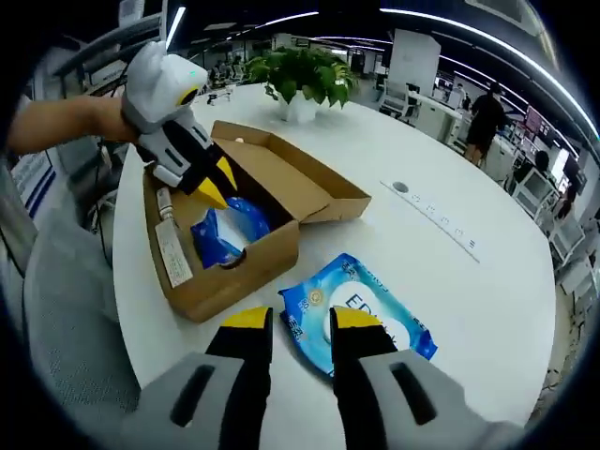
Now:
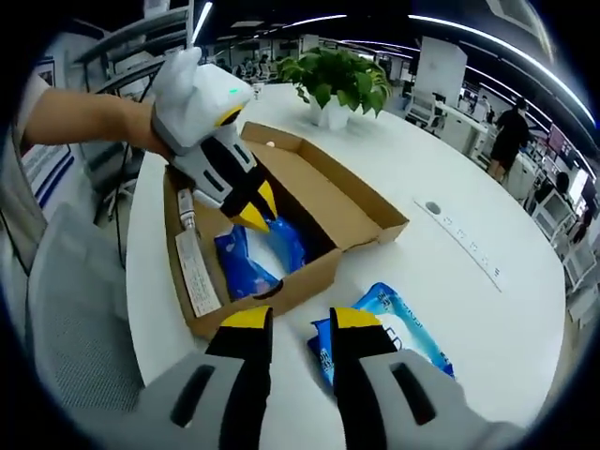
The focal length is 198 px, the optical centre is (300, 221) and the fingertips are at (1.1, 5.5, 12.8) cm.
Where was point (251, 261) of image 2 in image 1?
[221, 239]
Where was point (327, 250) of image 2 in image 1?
[285, 222]
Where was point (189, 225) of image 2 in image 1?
[168, 218]
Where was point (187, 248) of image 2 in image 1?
[165, 236]
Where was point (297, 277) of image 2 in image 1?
[259, 247]
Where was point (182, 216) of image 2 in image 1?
[161, 211]
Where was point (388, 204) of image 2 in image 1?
[347, 182]
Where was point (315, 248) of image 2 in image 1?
[276, 224]
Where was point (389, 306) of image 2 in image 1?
[354, 274]
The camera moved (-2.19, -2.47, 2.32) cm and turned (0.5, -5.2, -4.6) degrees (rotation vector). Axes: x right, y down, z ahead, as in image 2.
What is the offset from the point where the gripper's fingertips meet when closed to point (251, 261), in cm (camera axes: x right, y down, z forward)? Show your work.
In image 1: (221, 239)
Lens distortion: small
Corrected for the turn = (221, 239) rotated by (-0.5, 5.2, 4.6) degrees = (240, 235)
Parallax in y = 235 - 261 = -26 px
Pixels from centre = 235 - 221 = 14 px
Depth = (focal length × move down - pixels from centre × move ahead) / parallax = (198 × (-2.47) - 14 × 2.32) / (-26) = (-489.06 - 32.48) / (-26) = -521.54 / (-26) = 20.1 cm
Right of the camera ≈ -5.1 cm
Down from the camera ≈ 4.2 cm
From the fingertips = (right, down, depth) - fingertips = (-5.1, 4.2, 20.1) - (1.1, 5.5, 12.8) = (-6.2, -1.3, 7.3) cm
Is that point where the fingertips would close? no
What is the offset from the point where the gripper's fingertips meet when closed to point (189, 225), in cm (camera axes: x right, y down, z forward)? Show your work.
In image 1: (168, 218)
Lens distortion: too large to triangulate
Estimated depth ≈ 27.7 cm
Right of the camera ≈ -17.4 cm
Down from the camera ≈ 0.6 cm
From the fingertips = (right, down, depth) - fingertips = (-17.4, 0.6, 27.7) - (1.1, 5.5, 12.8) = (-18.5, -4.9, 14.9) cm
Is that point where the fingertips would close? no
